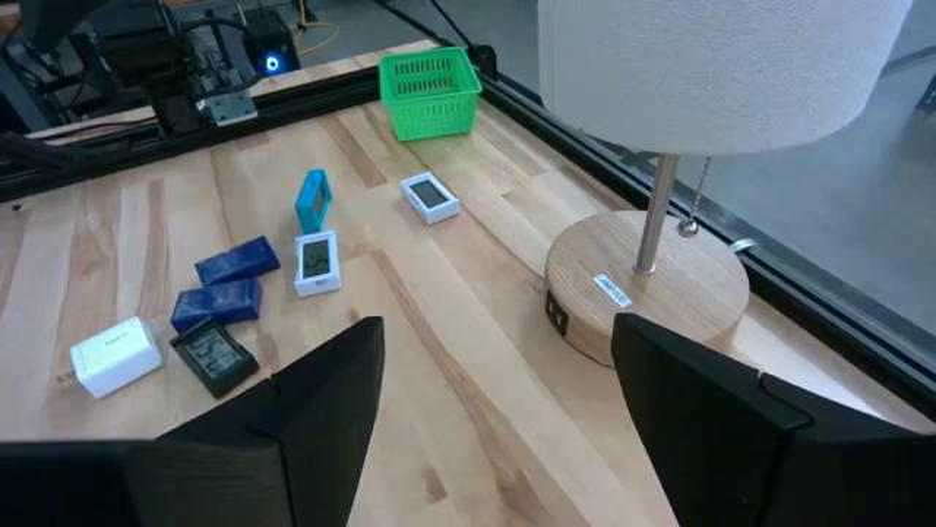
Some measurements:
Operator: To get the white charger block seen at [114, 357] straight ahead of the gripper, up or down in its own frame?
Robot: The gripper should go down.
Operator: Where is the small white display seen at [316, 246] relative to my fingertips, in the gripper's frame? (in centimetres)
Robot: It's 14.1 centimetres left, 7.8 centimetres down and 29.7 centimetres forward in the gripper's frame.
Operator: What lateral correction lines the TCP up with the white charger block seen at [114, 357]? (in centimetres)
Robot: It comes to 25.1 centimetres left.
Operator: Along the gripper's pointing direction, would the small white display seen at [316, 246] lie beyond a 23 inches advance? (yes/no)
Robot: No.
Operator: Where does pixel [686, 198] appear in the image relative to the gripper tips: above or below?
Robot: Pixel [686, 198] appears above the gripper tips in the image.
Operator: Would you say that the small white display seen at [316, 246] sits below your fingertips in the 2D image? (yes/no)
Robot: No.
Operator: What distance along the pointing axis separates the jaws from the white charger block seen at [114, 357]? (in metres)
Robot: Roughly 0.182 metres ahead of the tips.
